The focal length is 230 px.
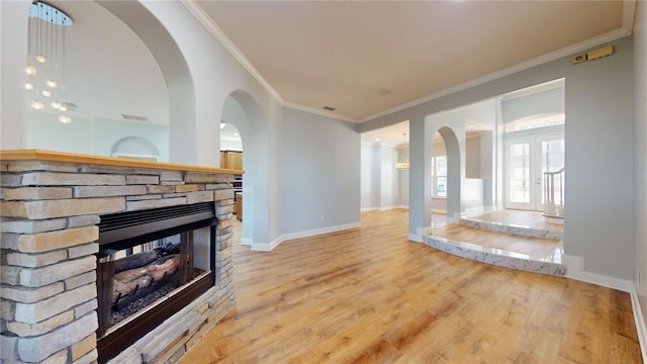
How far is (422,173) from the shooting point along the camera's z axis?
15.5 feet

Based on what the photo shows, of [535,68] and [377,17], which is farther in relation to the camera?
[535,68]

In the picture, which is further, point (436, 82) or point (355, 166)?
point (355, 166)

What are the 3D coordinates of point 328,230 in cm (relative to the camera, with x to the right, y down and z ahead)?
(11, 115, 554)

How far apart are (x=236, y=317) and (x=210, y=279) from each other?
1.36 feet

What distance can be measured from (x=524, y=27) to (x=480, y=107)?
450 centimetres

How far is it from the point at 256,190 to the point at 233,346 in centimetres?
270

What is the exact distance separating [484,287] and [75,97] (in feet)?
25.2

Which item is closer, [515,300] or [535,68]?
[515,300]

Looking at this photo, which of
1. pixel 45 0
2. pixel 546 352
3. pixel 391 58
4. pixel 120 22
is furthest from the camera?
pixel 391 58

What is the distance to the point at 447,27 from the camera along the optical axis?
8.21ft

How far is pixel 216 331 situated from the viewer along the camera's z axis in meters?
1.91

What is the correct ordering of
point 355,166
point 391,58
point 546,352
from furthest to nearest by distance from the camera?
1. point 355,166
2. point 391,58
3. point 546,352

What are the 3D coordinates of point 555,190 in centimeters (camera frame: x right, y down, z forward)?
(570, 21, 571)

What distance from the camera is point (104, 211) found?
1.18 m

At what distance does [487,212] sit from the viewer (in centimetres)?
667

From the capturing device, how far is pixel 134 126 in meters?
6.71

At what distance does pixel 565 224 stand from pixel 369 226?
3.77m

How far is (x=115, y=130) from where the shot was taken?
21.3 ft

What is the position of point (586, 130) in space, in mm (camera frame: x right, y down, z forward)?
(3130, -607, 2760)

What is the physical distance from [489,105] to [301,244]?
665 centimetres

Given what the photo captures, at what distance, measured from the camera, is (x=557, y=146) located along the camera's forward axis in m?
6.41

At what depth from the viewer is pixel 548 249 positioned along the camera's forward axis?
3.54m
